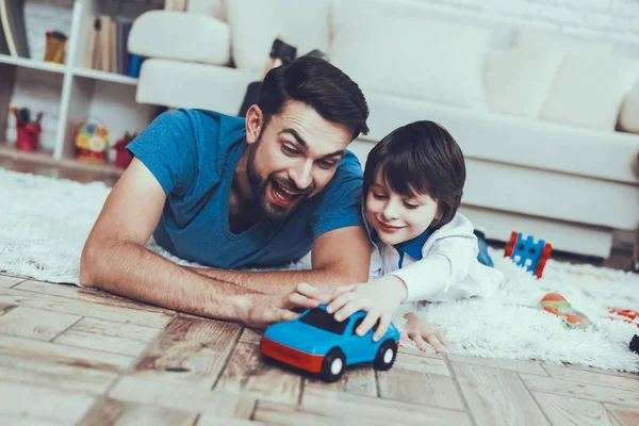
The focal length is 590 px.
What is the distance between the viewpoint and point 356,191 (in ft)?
4.72

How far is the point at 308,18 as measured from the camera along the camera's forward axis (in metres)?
3.03

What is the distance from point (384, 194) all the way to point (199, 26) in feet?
5.13

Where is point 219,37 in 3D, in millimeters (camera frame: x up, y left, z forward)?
(779, 443, 2631)

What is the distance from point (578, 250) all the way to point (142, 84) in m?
2.06

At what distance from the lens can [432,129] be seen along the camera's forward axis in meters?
1.40

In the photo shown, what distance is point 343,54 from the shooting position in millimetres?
2814

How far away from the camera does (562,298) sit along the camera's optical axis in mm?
1650

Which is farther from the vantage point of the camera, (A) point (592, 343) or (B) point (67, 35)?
(B) point (67, 35)

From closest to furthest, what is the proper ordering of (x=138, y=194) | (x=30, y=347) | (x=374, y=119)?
(x=30, y=347) → (x=138, y=194) → (x=374, y=119)

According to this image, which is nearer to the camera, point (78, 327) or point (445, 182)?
point (78, 327)

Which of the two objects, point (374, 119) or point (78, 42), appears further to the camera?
point (78, 42)

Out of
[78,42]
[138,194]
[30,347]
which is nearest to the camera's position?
[30,347]

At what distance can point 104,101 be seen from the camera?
3.47 metres

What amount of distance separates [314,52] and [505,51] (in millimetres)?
1115

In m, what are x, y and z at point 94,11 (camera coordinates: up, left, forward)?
(1.10, 1.23, 3.22)

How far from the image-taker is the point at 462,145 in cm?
245

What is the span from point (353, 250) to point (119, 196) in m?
0.52

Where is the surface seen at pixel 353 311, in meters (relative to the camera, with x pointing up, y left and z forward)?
(-0.16, -0.06, 0.98)

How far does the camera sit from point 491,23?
323 cm

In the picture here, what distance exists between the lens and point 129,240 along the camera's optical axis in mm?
1199

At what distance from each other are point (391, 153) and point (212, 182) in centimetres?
42

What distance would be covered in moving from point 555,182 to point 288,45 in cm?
127
